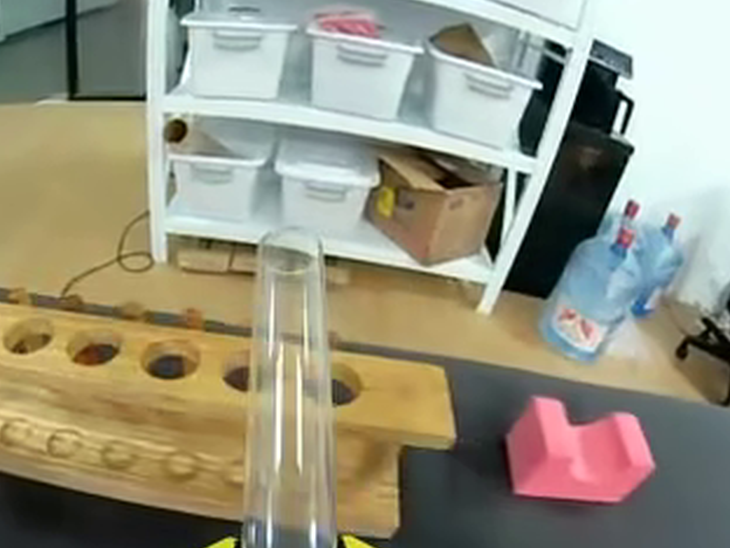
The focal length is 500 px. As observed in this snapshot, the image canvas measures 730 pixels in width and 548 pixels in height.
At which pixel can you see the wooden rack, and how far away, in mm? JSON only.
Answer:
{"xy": [162, 403], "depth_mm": 156}

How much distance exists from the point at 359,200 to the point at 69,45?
267.6 centimetres

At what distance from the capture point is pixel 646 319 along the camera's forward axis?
1.990m

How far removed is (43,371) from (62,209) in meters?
2.001

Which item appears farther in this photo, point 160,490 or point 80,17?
point 80,17

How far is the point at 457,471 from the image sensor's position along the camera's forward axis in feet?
0.836

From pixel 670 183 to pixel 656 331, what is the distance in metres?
0.660

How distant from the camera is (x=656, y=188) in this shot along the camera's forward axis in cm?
192.6

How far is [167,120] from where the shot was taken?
1.322 meters

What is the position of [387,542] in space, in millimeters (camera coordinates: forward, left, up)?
(211, -13, -126)

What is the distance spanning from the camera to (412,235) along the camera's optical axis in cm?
155.1

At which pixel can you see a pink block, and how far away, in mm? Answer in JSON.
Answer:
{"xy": [576, 448], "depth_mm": 258}

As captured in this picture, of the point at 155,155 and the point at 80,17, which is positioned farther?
the point at 80,17

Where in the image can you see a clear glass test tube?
[284, 523]

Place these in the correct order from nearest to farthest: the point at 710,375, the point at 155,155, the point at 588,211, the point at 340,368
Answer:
1. the point at 340,368
2. the point at 155,155
3. the point at 588,211
4. the point at 710,375

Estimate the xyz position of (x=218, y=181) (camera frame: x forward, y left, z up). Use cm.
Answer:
(143.9, 43.2, 29.0)

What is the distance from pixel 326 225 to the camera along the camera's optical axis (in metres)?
1.522

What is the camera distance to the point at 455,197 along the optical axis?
1440 mm

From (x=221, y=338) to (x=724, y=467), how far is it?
1.316 ft

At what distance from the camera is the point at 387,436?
0.165m
